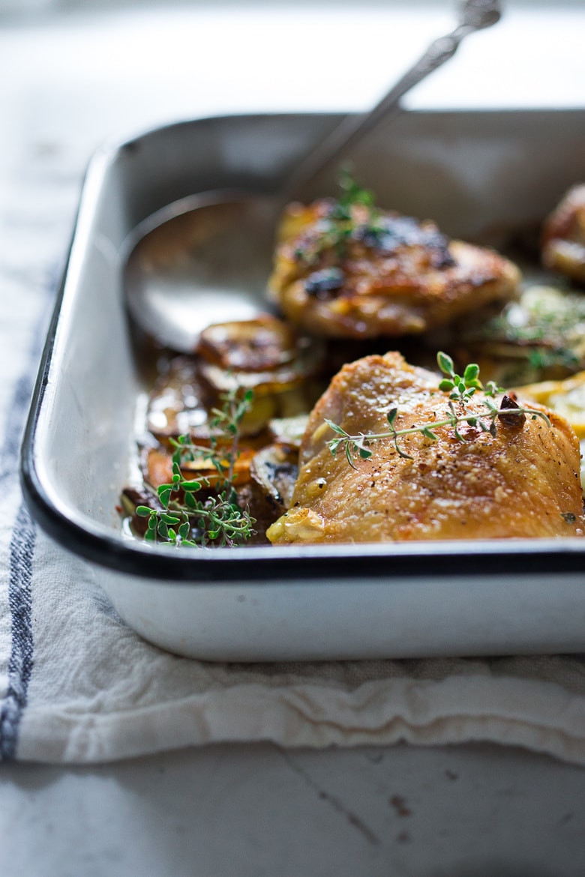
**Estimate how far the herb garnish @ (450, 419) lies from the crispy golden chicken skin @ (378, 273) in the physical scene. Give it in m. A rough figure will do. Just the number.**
0.14

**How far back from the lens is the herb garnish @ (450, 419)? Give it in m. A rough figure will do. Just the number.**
0.40

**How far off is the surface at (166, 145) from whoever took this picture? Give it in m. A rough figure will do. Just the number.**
0.60

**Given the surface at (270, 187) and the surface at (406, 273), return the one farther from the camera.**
surface at (270, 187)

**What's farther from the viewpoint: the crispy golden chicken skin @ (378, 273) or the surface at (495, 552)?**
crispy golden chicken skin @ (378, 273)

